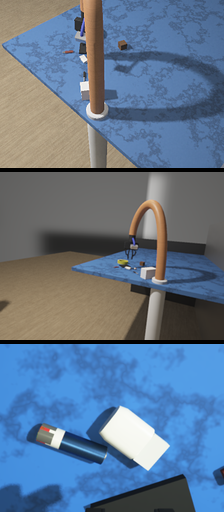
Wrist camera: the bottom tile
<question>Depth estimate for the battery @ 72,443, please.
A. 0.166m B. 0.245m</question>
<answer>A.</answer>
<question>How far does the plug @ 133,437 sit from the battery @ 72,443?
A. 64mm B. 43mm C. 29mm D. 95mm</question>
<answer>B.</answer>
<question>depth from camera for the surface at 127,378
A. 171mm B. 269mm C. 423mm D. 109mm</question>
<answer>A.</answer>
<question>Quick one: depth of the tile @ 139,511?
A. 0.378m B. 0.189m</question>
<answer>B.</answer>
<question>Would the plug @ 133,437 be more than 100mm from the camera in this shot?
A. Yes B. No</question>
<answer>A.</answer>
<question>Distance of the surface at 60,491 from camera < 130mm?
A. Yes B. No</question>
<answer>B.</answer>
